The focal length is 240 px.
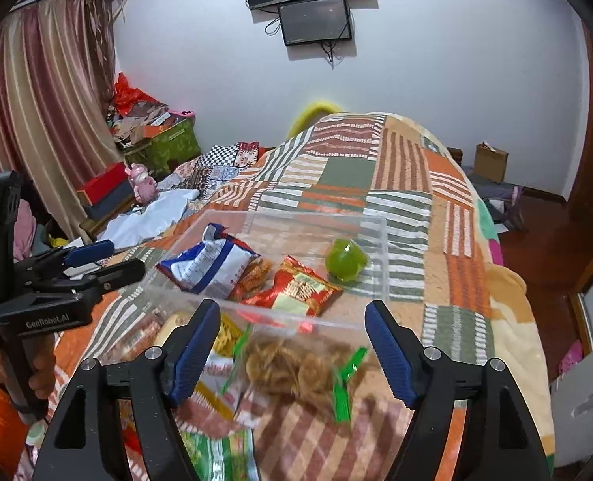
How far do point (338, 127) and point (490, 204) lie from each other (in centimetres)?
110.7

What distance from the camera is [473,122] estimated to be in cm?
112.4

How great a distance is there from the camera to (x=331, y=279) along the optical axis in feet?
1.01

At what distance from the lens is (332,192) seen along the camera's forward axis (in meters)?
0.45

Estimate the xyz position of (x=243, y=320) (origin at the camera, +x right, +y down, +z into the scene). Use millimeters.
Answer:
(-48, 72, 209)

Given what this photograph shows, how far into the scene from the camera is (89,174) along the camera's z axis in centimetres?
124.3

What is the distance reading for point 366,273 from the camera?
1.017 ft

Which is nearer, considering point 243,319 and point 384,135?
point 243,319

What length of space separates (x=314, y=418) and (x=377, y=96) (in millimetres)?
1564

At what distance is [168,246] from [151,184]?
31.58 inches

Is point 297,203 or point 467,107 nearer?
point 297,203

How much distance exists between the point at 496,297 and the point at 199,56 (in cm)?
195.1

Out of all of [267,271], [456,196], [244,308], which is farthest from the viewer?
[456,196]

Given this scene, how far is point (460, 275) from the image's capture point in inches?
10.74

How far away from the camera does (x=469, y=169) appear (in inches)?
47.75

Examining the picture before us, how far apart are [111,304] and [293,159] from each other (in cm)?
50.3

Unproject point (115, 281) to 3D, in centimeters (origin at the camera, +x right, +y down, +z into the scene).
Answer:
(-12.8, 2.9, 13.6)

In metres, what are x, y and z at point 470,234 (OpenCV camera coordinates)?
(0.319, -0.012, 0.365)

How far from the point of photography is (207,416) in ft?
0.57

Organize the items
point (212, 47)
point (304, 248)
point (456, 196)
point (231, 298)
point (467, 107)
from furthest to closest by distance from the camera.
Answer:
1. point (212, 47)
2. point (467, 107)
3. point (456, 196)
4. point (304, 248)
5. point (231, 298)

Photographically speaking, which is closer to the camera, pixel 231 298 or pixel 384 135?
pixel 231 298

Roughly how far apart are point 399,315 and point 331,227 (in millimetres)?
142

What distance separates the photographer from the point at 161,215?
2.563 ft
